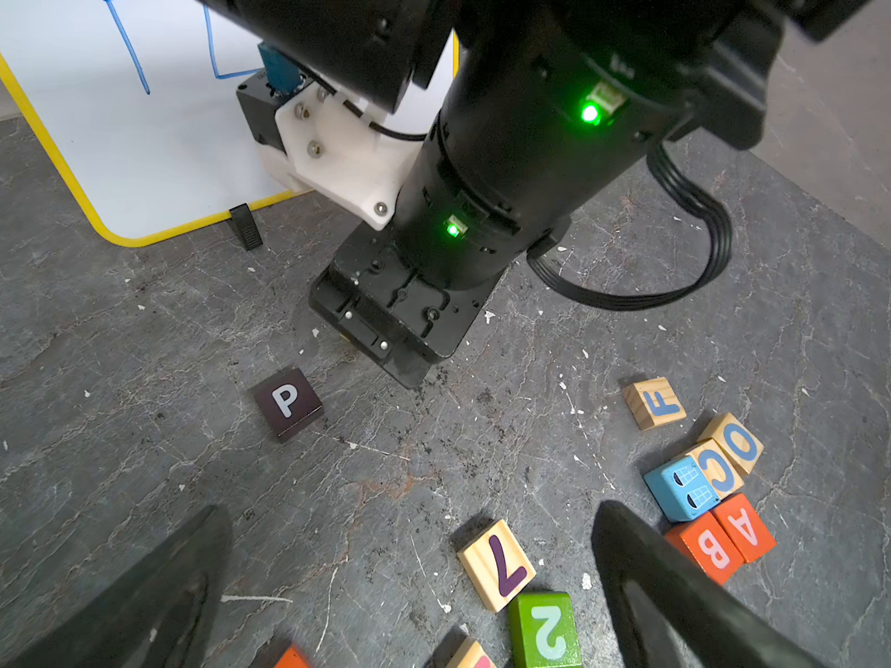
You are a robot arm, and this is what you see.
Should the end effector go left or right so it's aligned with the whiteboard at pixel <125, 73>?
left
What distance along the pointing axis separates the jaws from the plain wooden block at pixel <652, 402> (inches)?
5.9 in
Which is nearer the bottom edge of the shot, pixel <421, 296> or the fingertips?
the fingertips
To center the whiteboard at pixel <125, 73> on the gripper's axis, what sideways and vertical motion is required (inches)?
left 6.3 in / up 4.3 in
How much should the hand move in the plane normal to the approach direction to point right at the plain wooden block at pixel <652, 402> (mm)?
right 171 mm / down 81 mm
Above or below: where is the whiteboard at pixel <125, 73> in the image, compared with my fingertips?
above
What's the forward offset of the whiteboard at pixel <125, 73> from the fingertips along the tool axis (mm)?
183 mm
